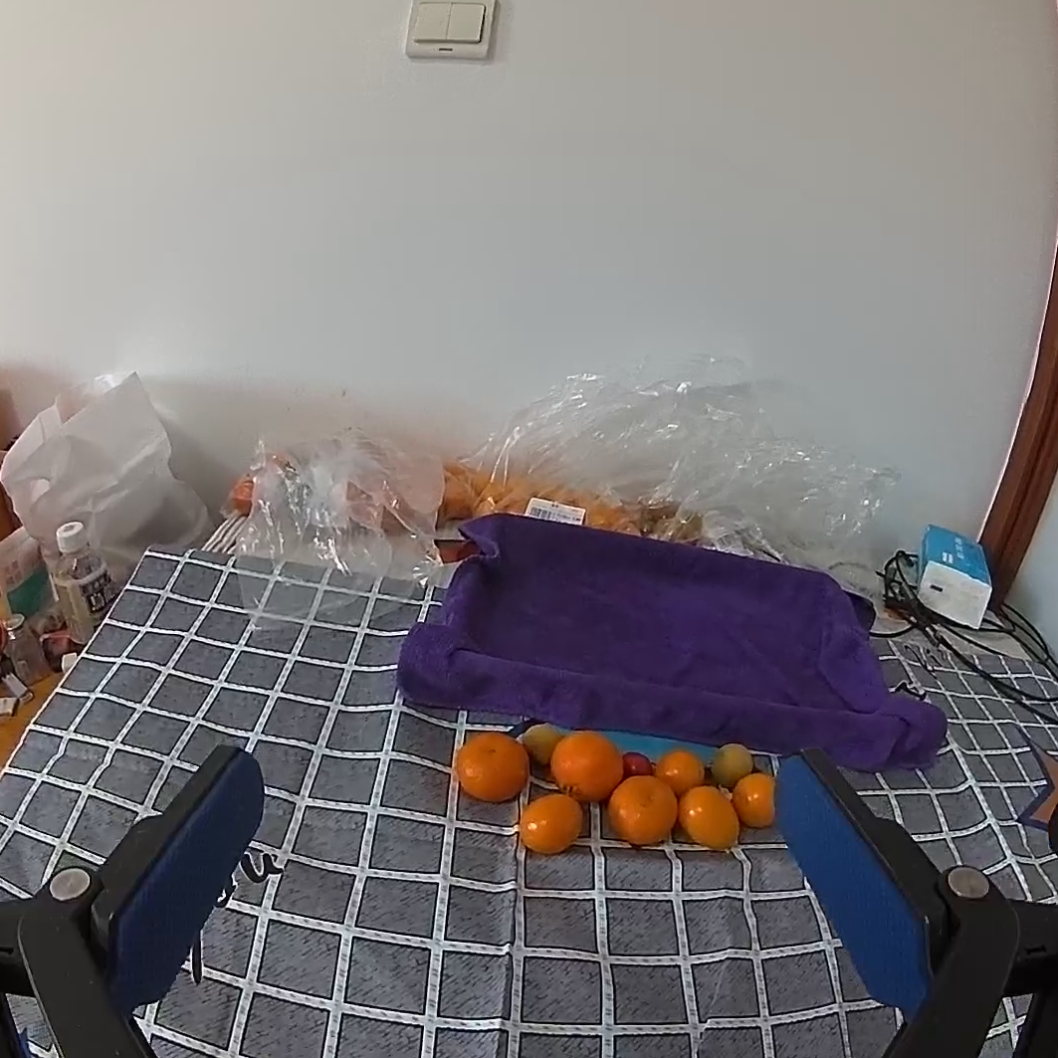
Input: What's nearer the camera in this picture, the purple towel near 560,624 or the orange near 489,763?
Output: It looks like the orange is nearer.
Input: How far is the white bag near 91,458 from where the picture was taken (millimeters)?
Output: The depth is 493 mm.
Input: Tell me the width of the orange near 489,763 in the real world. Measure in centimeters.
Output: Something like 4.2 cm.
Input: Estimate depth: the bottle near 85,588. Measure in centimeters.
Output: Maybe 45.5 cm.
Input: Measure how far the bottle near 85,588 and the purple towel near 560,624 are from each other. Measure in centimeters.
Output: The distance is about 42.8 cm.
